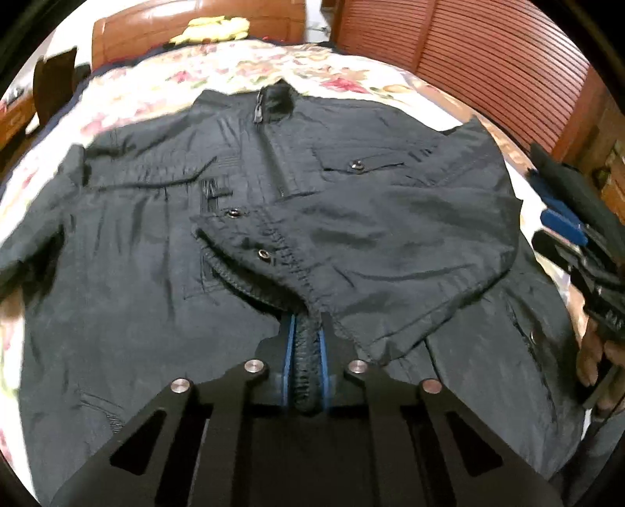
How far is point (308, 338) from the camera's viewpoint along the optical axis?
109mm

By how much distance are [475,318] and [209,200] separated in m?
0.241

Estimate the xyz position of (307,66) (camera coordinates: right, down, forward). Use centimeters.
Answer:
(0.2, -62.1, 57.8)

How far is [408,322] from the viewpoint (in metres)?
0.144

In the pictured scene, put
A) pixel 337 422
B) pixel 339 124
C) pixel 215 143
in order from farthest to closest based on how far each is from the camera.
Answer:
pixel 339 124
pixel 215 143
pixel 337 422

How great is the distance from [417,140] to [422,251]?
213mm

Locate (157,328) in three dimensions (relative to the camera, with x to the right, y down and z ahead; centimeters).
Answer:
(-8.7, 3.8, 11.8)

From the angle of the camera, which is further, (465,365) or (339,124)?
(339,124)

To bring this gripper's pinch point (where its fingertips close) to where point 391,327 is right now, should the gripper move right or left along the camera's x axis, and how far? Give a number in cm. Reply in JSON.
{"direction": "right", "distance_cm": 5.3}

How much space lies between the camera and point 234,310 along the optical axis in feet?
0.445

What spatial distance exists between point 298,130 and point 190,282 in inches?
9.22

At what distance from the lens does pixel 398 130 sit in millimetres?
301

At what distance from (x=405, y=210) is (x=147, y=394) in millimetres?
219

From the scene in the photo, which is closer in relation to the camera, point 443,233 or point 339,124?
point 443,233

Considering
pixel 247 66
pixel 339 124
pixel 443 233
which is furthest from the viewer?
pixel 247 66

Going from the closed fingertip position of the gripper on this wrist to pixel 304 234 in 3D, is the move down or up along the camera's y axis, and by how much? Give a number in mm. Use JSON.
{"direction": "up", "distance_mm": 54}

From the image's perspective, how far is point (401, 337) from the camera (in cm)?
14.0

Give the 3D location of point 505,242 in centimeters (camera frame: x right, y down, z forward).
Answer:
(18.8, -2.0, 17.2)

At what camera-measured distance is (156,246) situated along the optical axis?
0.154 metres

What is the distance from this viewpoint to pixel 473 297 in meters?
0.161

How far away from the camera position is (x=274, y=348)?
0.292 feet

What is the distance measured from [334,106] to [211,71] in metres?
0.509

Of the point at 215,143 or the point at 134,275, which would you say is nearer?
the point at 134,275

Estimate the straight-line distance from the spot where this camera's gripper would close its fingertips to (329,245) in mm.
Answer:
60

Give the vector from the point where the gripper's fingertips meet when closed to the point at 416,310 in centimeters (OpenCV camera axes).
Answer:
(7.3, -0.3, 1.7)

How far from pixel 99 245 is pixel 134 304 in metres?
0.069

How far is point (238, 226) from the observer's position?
0.147 meters
